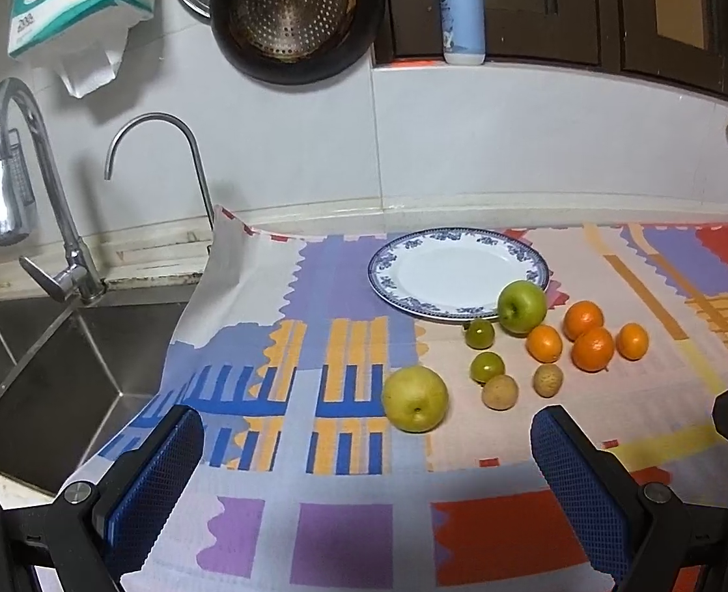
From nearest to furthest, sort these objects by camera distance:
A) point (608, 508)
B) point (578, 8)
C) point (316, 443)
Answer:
1. point (608, 508)
2. point (316, 443)
3. point (578, 8)

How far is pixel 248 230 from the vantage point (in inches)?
21.80

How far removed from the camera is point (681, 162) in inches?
19.25

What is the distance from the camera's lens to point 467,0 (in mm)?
409

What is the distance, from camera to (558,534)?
0.658 feet

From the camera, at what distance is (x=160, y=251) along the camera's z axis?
0.610m

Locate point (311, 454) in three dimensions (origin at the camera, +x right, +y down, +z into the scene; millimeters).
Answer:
(-39, 119, 281)

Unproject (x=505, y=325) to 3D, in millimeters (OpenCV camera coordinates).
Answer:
(134, 28, 362)

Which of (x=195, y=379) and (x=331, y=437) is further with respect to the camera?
(x=195, y=379)

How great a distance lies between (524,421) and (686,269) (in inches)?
15.78

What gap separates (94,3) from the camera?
29.9cm

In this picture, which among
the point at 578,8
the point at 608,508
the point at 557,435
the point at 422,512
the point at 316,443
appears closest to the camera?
the point at 608,508

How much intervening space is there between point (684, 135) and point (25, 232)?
1.219 meters

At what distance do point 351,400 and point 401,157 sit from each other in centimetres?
35.5

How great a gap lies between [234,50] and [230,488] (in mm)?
492

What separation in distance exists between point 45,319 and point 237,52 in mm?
532

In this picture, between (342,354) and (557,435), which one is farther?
(342,354)

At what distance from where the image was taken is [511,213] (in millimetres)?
554

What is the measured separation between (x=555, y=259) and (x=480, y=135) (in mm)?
199

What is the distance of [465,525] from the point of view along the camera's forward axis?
22.0cm

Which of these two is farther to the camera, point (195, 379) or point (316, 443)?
point (195, 379)

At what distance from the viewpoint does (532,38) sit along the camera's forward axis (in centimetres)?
47.8

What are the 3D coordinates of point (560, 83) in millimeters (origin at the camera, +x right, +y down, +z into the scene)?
(275, -298, 455)
